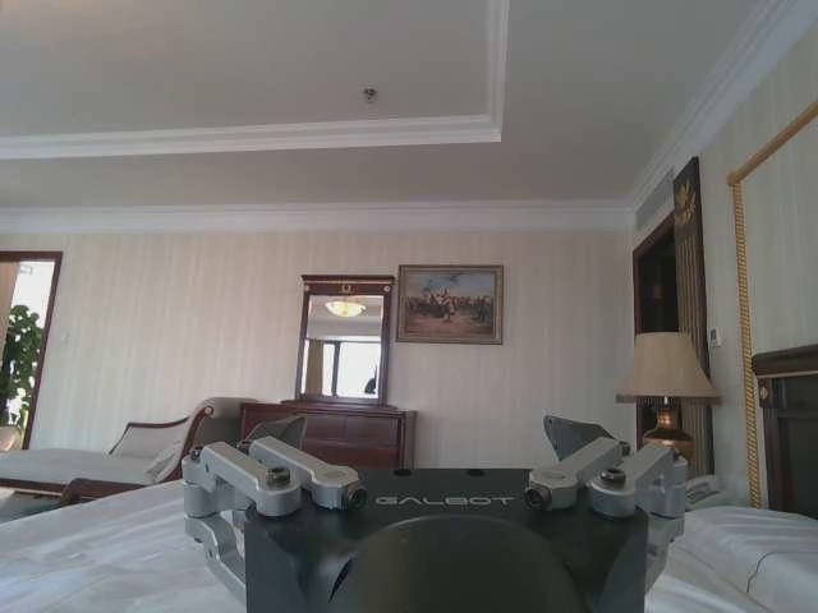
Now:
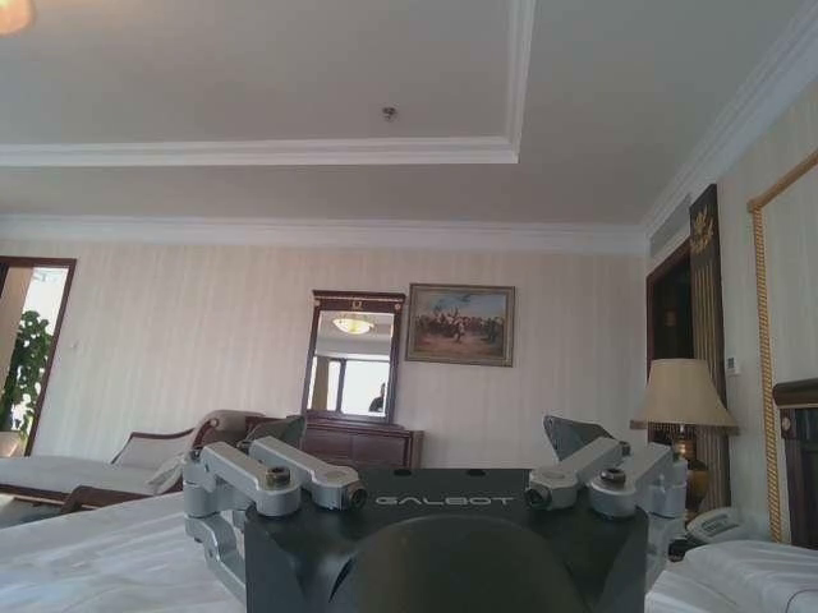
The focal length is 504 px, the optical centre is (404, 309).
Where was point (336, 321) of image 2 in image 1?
[328, 304]
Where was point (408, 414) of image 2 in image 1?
[401, 395]
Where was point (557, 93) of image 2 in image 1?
[538, 70]
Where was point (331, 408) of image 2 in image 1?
[325, 391]
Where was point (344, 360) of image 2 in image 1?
[337, 343]
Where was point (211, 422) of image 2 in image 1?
[206, 409]
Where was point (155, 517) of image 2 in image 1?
[149, 507]
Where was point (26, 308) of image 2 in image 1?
[14, 302]
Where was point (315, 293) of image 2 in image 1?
[304, 277]
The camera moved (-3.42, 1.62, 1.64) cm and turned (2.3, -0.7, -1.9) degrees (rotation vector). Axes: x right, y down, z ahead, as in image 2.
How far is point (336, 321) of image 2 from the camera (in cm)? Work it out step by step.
Match in image 1: (328, 304)
Lens distortion: small
Without the rotation = (328, 304) rotated by (-2.3, 0.7, 1.9) degrees = (334, 322)
Disparity in x = 334 - 336 = -2 px, too small to triangulate
Depth ~ 377.0 cm
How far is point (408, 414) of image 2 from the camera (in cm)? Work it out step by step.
Match in image 1: (401, 395)
Lens distortion: small
Without the rotation = (401, 395) rotated by (-2.3, 0.7, 1.9) degrees = (404, 416)
Disparity in x = 404 - 408 = -4 px, too small to triangulate
Depth ~ 357.5 cm
